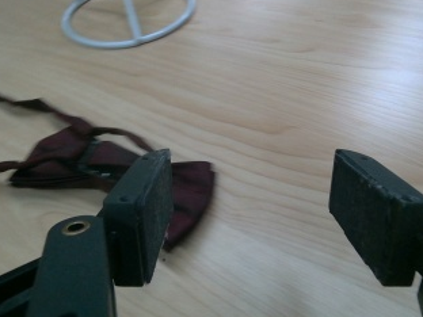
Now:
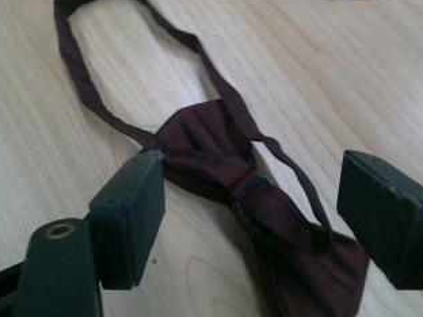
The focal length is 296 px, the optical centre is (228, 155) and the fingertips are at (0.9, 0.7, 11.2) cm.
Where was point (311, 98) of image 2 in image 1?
[143, 102]
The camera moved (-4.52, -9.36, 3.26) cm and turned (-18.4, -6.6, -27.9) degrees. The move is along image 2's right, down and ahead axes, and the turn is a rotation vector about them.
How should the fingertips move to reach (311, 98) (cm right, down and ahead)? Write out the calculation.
Same point in image 1: (143, 102)
Lens distortion: small
Corrected for the turn = (143, 102) rotated by (18.4, 6.6, 27.9) degrees = (232, -31)
Shift in y = -31 - 98 = -129 px
Pixels from centre = -31 - 155 = -186 px
Depth = (focal length × move down - pixels from centre × move ahead) / shift = (296 × (-9.36) - (-186) × 3.26) / (-129) = (-2770.56 - (-606.36)) / (-129) = -2164.2 / (-129) = 16.8 cm
Right of the camera = (x - centre x) × depth / focal length = (311 - 228) × 16.8 / 296 = 4.7 cm
Down from the camera = (y - centre y) × depth / focal length = (98 - 155) × 16.8 / 296 = -3.2 cm
From the fingertips = (right, down, depth) - fingertips = (4.7, -3.2, 16.8) - (0.9, 0.7, 11.2) = (3.8, -3.9, 5.6) cm
Between the fingers? no
